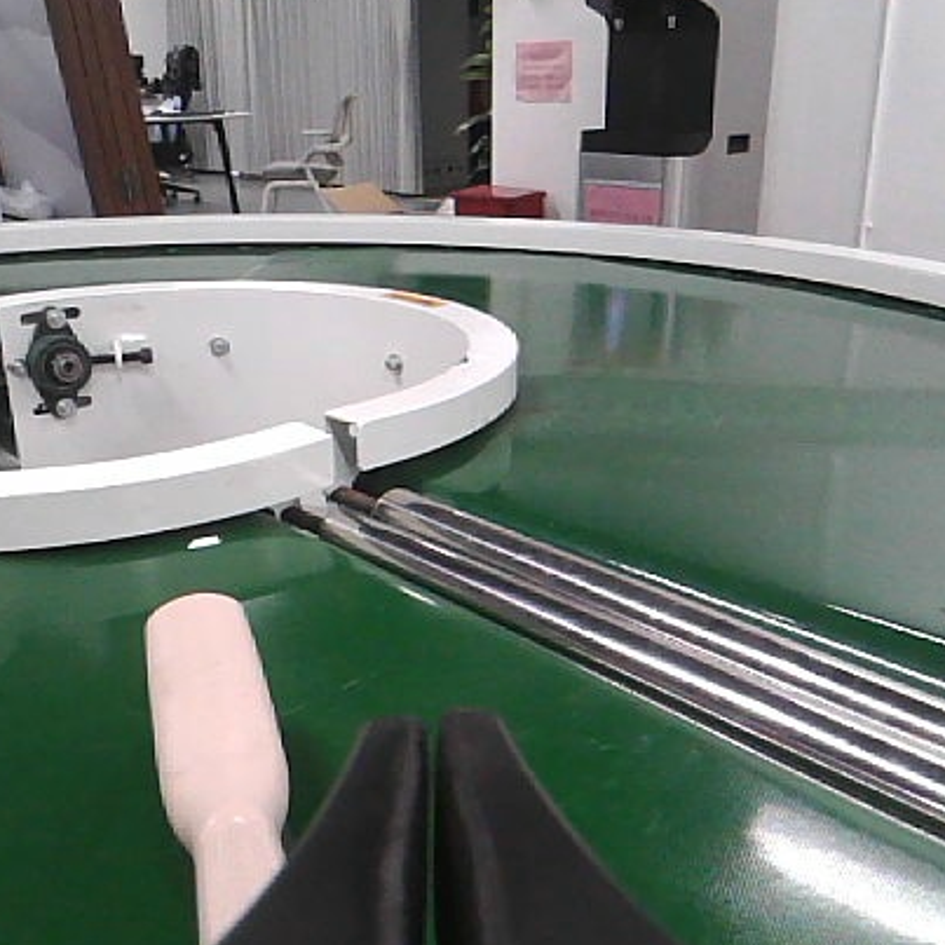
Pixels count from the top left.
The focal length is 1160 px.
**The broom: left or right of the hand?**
Easy: left.

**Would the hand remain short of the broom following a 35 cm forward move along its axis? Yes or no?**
No.

